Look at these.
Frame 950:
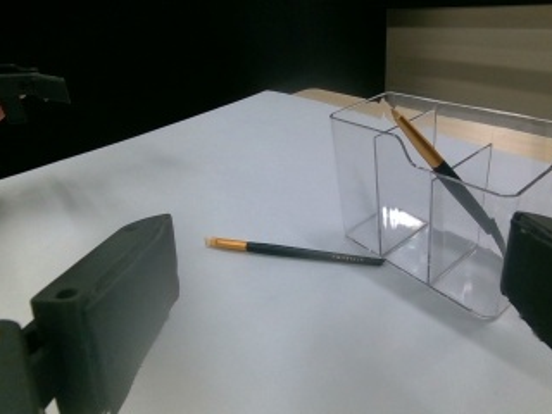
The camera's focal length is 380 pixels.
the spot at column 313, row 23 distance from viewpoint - 1.100 meters
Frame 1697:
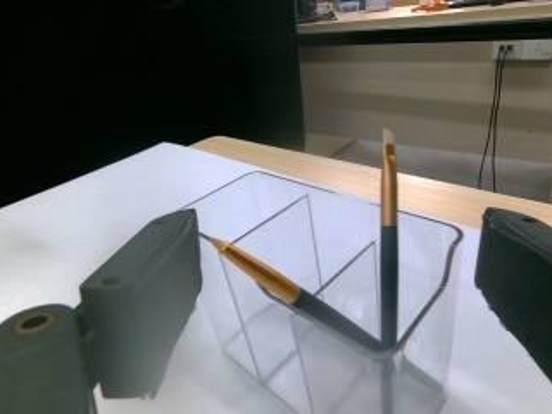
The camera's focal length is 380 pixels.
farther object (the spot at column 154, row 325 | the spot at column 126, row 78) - the spot at column 126, row 78
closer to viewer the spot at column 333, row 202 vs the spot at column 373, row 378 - the spot at column 373, row 378
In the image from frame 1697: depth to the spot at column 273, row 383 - 0.198 meters
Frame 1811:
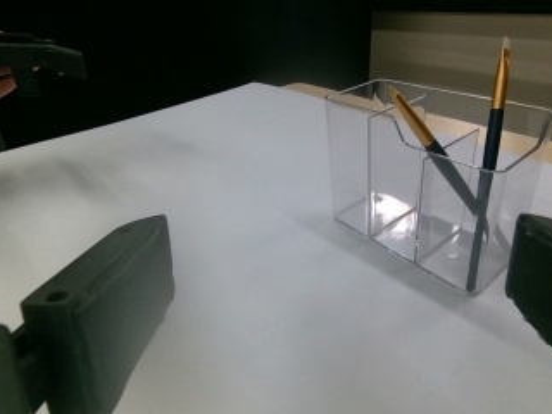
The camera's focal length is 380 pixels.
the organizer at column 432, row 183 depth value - 0.204 meters
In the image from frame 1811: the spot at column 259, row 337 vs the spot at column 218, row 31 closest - the spot at column 259, row 337
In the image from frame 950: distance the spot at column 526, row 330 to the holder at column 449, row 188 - 0.093 meters
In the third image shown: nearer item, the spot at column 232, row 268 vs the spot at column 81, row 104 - the spot at column 232, row 268
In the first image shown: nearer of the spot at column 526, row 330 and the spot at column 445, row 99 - the spot at column 526, row 330
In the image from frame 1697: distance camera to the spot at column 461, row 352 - 0.203 meters
